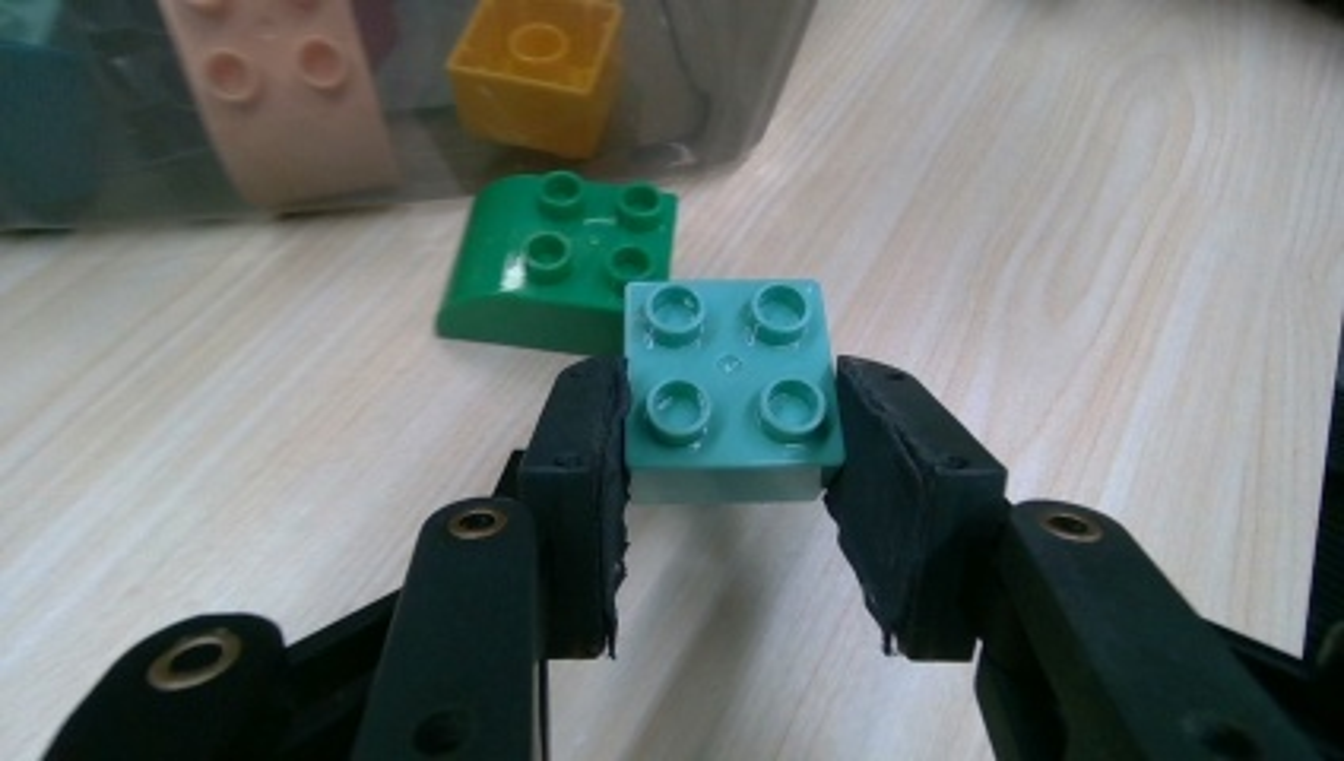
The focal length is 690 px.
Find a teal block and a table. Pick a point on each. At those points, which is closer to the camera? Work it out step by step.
Teal block: pixel (730, 385), depth ≈ 9.2 cm
Table: pixel (1111, 239), depth ≈ 18.1 cm
Depths: 9.2 < 18.1
Closer to the camera: teal block
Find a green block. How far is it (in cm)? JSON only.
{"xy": [556, 264], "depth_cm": 13.0}
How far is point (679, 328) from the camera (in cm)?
9.1
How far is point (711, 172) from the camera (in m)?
0.178
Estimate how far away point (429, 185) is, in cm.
15.4
